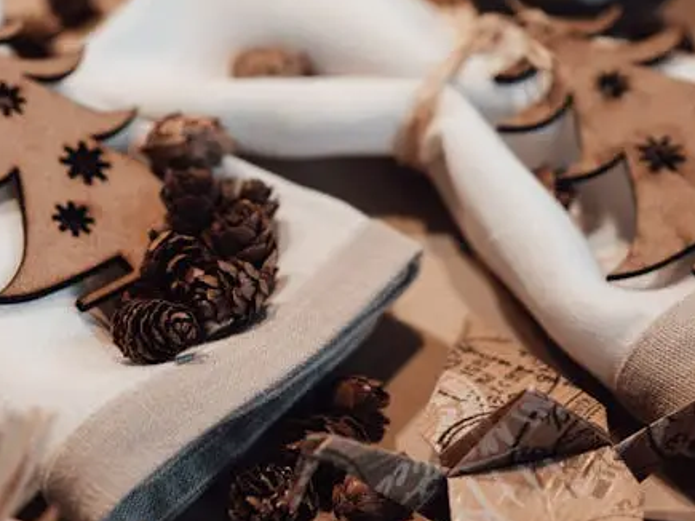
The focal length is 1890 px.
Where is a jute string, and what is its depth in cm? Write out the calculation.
Location: (452, 66)
Edge pixels: (395, 143), (520, 23)
Size in the image = √((520 − 395)² + (143 − 23)²) = 173 px
Real size ≈ 4.0 cm
Depth = focal length × real size ÷ size in the image = 1890 × 4.0 ÷ 173 = 43.7 cm
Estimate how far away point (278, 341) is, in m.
0.391
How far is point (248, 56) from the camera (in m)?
0.461
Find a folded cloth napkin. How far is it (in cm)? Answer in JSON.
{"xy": [496, 174], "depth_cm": 42.1}
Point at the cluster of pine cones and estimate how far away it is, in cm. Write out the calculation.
Location: (197, 248)
Edge pixels: (178, 355), (218, 122)
Size in the image = √((218 − 178)² + (355 − 122)²) = 236 px
Real size ≈ 5.0 cm
Depth = focal length × real size ÷ size in the image = 1890 × 5.0 ÷ 236 = 40.0 cm
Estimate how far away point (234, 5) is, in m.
0.466
